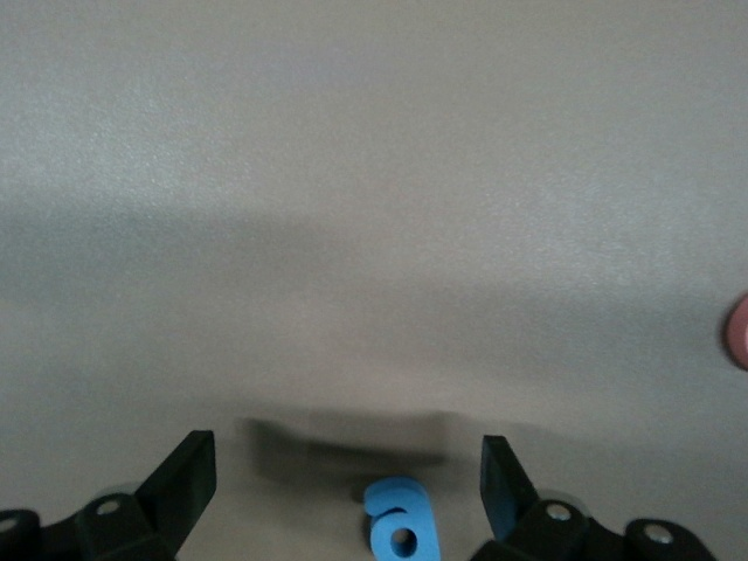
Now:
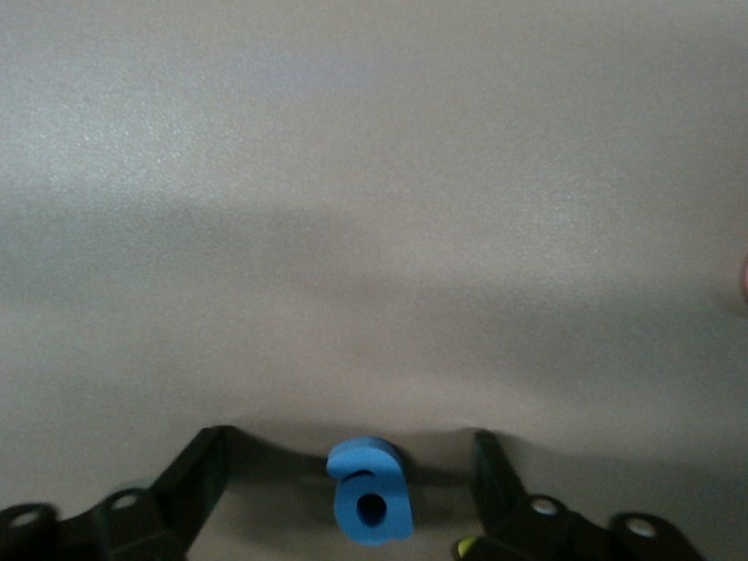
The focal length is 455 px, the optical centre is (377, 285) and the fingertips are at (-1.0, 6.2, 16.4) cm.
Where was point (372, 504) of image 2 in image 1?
[404, 538]
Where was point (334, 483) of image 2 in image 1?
[369, 517]
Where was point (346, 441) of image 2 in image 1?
[379, 479]
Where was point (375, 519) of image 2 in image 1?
[407, 551]
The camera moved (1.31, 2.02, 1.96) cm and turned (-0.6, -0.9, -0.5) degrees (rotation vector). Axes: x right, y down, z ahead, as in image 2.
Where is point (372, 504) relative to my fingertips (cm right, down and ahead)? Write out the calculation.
In image 1: (404, 538)
Lens distortion: small
With the camera's turn undone = (404, 538) rotated by (0.6, 0.9, 0.5) degrees = (409, 532)
Shift in x = 409 - 372 = 37 px
Pixels from centre = 409 - 377 = 32 px
Depth = (focal length × move right - pixels from centre × move ahead) / shift = (455 × 1.31 - 32 × 1.96) / 37 = (596.05 - 62.72) / 37 = 533.33 / 37 = 14.4 cm
Right of the camera = (x - centre x) × depth / focal length = (372 - 377) × 14.4 / 455 = -0.2 cm
Down from the camera = (y - centre y) × depth / focal length = (504 - 285) × 14.4 / 455 = 6.9 cm
Offset = (right, down, depth) - fingertips = (-0.2, 6.9, 14.4) - (-1.0, 6.2, 16.4) = (0.8, 0.7, -2.0) cm
Between the fingers? yes
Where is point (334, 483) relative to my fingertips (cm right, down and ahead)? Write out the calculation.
In image 1: (369, 517)
Lens distortion: small
With the camera's turn undone = (369, 517) rotated by (0.6, 0.9, 0.5) degrees = (374, 511)
Shift in x = 374 - 334 = 40 px
Pixels from centre = 374 - 377 = -3 px
Depth = (focal length × move right - pixels from centre × move ahead) / shift = (455 × 1.31 - (-3) × 1.96) / 40 = (596.05 - (-5.88)) / 40 = 601.93 / 40 = 15.0 cm
Right of the camera = (x - centre x) × depth / focal length = (334 - 377) × 15.0 / 455 = -1.4 cm
Down from the camera = (y - centre y) × depth / focal length = (483 - 285) × 15.0 / 455 = 6.5 cm
Offset = (right, down, depth) - fingertips = (-1.4, 6.5, 15.0) - (-1.0, 6.2, 16.4) = (-0.4, 0.3, -1.4) cm
Between the fingers? yes
